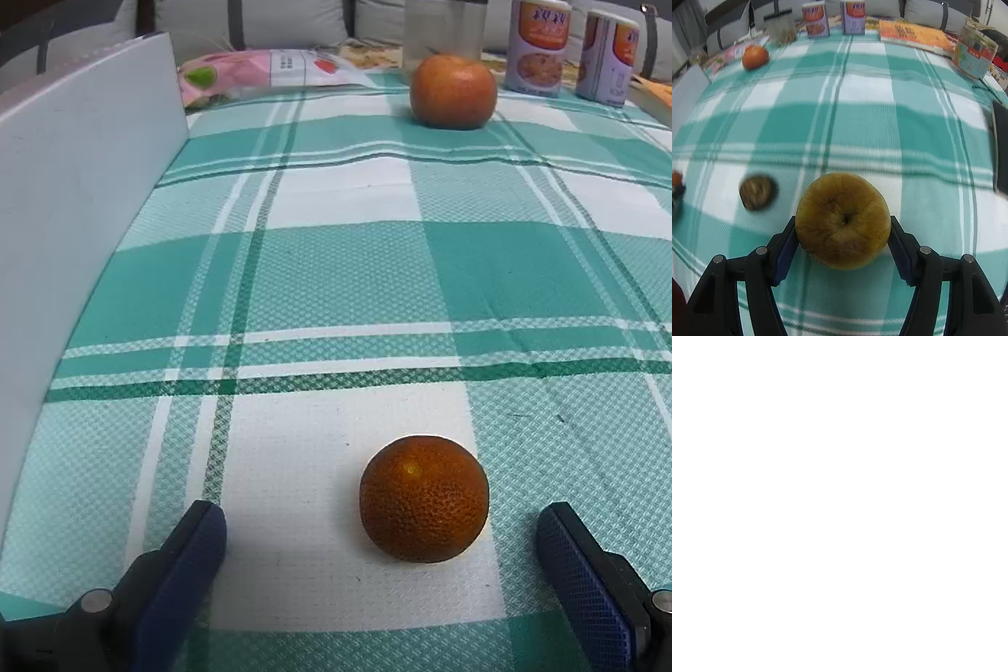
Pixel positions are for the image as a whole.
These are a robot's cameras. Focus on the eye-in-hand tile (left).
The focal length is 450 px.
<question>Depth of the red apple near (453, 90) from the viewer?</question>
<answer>11 in.</answer>
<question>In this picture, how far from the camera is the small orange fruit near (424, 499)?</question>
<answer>4 in.</answer>
